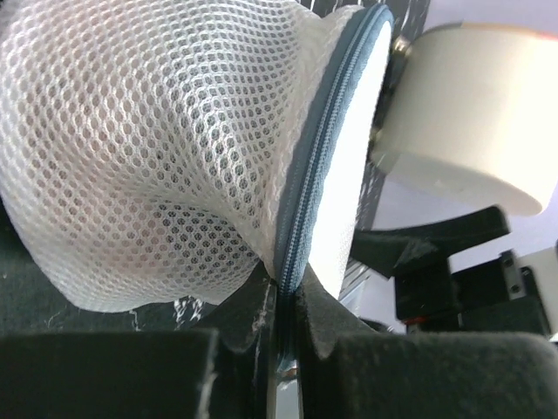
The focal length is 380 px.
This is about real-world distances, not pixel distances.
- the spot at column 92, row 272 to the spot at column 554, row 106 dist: 47.2 centimeters
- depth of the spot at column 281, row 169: 10.4 centimeters
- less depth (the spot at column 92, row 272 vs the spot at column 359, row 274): the spot at column 92, row 272
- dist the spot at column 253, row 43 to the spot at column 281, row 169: 5.3 centimeters
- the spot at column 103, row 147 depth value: 12.4 centimeters
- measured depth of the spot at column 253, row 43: 12.9 centimeters
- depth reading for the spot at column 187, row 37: 12.3 centimeters
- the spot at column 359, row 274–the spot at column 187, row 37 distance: 73.5 centimeters
